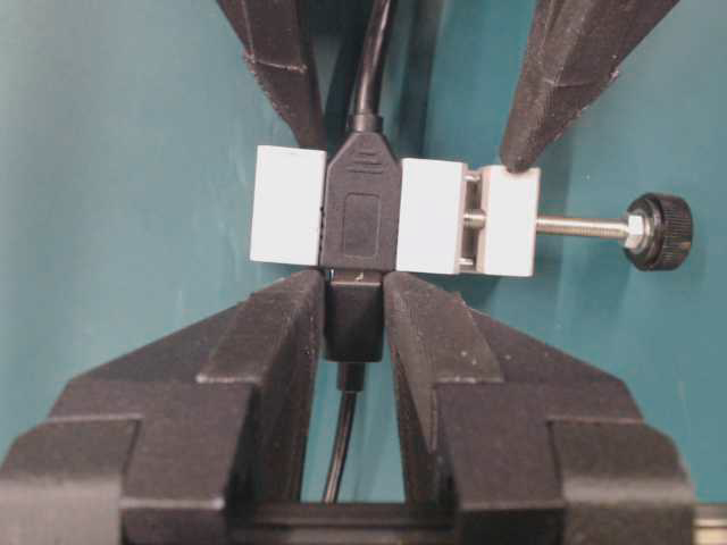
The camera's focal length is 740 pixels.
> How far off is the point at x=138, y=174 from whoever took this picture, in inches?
6.8 inches.
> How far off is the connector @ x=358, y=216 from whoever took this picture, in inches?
6.5 inches.
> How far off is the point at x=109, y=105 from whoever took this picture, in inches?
6.7 inches.
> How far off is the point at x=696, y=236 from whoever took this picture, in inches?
7.5 inches.
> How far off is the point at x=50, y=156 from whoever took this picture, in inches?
6.7 inches.
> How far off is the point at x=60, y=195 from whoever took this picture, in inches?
6.7 inches.
